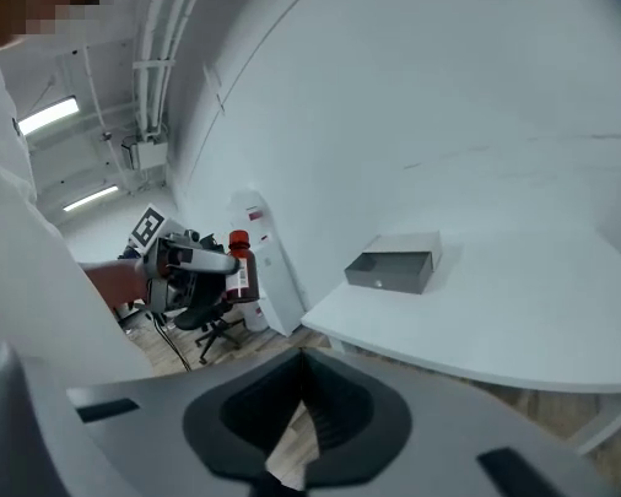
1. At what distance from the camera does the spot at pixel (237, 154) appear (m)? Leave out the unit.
1.38
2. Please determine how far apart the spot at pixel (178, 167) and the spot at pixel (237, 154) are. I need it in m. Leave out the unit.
2.19
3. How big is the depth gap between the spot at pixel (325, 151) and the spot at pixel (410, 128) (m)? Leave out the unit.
0.28
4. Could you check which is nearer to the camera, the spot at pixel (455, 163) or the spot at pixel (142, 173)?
spot at pixel (455, 163)
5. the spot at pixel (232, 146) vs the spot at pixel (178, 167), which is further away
spot at pixel (178, 167)
